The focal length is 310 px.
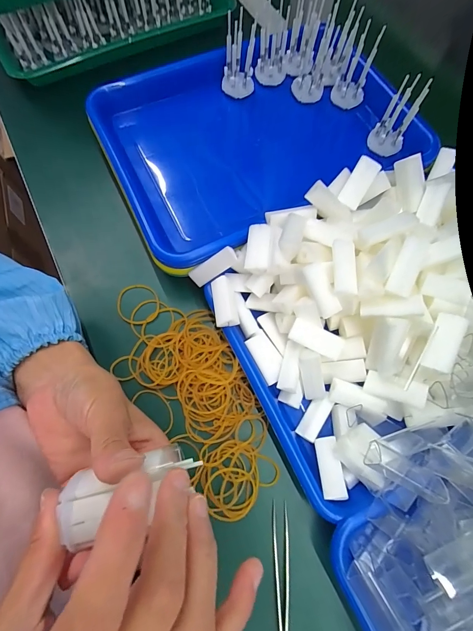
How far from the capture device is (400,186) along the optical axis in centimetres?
29.3

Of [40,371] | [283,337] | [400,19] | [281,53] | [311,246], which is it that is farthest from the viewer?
[400,19]

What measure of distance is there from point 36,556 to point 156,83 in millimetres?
440

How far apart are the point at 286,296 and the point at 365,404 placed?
0.369ft

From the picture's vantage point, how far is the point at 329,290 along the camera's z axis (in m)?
0.261

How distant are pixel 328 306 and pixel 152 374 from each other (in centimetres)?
17.2

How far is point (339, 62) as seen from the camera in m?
0.382

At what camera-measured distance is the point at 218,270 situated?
0.953 ft

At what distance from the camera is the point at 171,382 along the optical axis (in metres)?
0.289

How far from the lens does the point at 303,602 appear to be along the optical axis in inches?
9.59

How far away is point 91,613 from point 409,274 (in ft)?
0.863

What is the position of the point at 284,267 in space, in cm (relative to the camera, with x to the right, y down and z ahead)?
(4.0, -4.0, 26.3)

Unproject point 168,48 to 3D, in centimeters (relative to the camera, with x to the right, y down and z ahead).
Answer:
(-9.9, -38.6, 45.4)

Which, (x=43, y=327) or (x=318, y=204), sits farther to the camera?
(x=318, y=204)

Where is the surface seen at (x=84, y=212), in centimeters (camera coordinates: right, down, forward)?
(-34.6, -23.5, 71.5)

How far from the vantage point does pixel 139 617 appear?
0.380 feet

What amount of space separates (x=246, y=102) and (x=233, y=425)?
1.261 ft

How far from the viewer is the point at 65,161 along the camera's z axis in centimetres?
62.0

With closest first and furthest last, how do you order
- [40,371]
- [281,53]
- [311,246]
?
[40,371] < [311,246] < [281,53]

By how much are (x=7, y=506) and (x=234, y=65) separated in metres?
0.465

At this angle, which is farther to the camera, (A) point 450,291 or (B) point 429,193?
(B) point 429,193

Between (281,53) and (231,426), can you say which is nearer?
(231,426)

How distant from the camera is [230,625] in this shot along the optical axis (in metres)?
0.145
